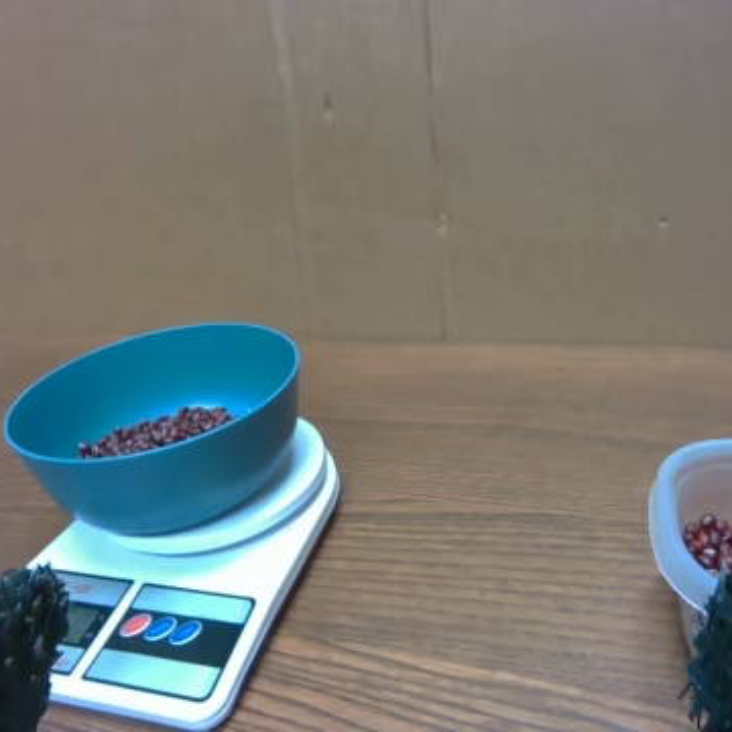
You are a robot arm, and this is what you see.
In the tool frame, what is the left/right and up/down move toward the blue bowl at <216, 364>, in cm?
12.5 cm left; 12.5 cm down.
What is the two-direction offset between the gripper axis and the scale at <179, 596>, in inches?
4.3 in left; 7.0 in down.
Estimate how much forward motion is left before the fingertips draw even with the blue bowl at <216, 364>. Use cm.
About 35.4 cm.
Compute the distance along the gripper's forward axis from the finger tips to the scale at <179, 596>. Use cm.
About 18.3 cm.
